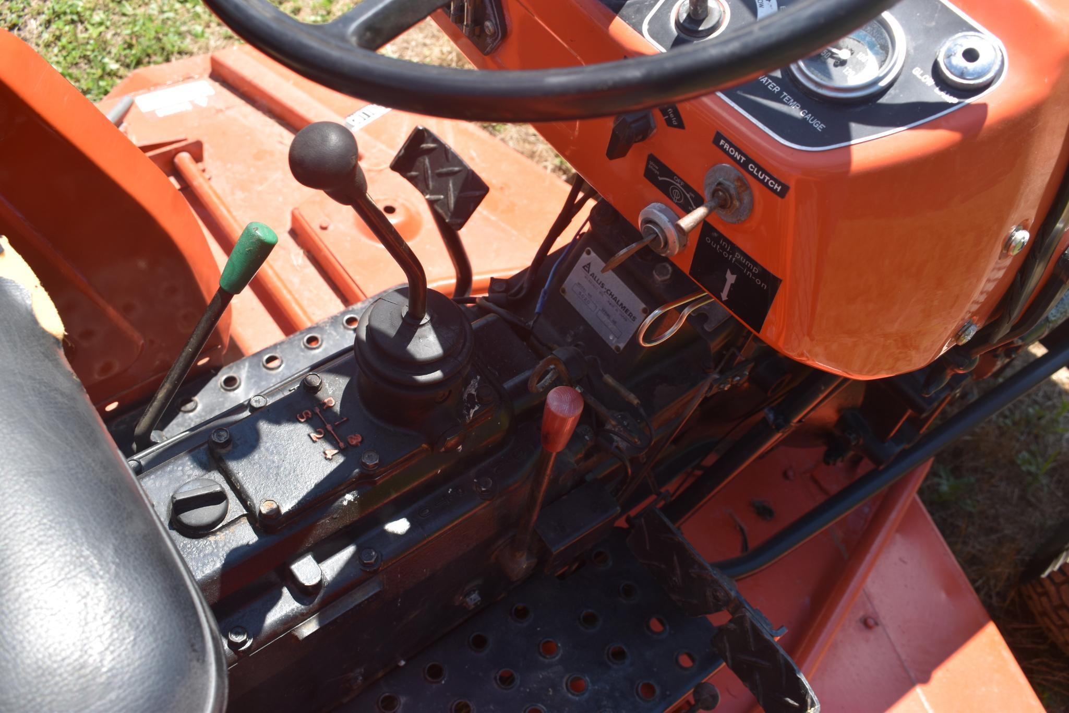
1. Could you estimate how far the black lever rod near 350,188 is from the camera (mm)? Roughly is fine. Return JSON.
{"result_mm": 1027}
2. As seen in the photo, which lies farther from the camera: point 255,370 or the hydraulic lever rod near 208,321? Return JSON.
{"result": "point 255,370"}
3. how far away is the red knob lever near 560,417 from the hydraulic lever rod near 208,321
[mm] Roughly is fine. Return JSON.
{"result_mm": 300}
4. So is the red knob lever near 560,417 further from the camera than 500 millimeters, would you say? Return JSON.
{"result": true}
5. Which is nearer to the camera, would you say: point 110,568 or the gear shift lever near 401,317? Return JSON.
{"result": "point 110,568"}
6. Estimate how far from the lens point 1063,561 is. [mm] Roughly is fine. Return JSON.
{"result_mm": 1671}
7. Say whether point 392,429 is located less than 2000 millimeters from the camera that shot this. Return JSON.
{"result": true}
